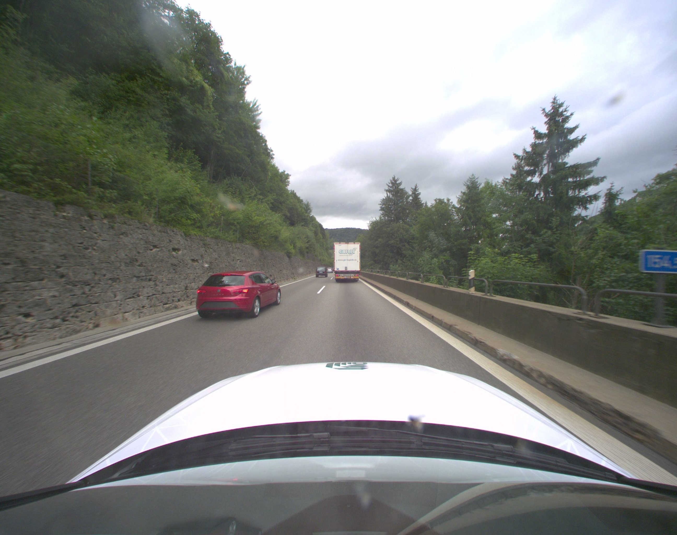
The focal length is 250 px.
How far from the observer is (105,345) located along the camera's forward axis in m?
5.16

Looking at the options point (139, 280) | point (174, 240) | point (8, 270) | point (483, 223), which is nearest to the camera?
point (8, 270)

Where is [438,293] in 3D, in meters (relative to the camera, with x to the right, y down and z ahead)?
(3.28, 0.93, 8.72)

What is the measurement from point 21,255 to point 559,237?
19.4m

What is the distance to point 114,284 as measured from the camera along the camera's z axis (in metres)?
6.99

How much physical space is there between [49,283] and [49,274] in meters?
0.18

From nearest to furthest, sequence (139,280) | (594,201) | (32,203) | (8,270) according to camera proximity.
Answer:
1. (8,270)
2. (32,203)
3. (139,280)
4. (594,201)

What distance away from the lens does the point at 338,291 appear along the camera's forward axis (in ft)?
51.1

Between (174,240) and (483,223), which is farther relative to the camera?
(483,223)

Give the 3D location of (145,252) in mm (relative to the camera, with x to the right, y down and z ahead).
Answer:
(-6613, -458, 8462)

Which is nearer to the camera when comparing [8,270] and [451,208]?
[8,270]

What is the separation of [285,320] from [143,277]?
15.9 ft

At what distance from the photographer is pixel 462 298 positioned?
6.99m

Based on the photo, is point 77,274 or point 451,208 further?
point 451,208

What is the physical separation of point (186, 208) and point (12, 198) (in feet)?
21.9

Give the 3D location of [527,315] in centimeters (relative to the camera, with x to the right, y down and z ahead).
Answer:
(327, 87, 449)

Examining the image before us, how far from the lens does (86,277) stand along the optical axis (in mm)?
6265

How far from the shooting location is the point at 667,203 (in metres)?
8.19

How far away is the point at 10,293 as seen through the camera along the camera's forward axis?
15.7 ft

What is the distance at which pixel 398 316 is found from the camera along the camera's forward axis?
771cm

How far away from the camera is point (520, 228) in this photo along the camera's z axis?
49.3 ft

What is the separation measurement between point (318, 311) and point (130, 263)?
5.93m

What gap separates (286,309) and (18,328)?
6.03 metres
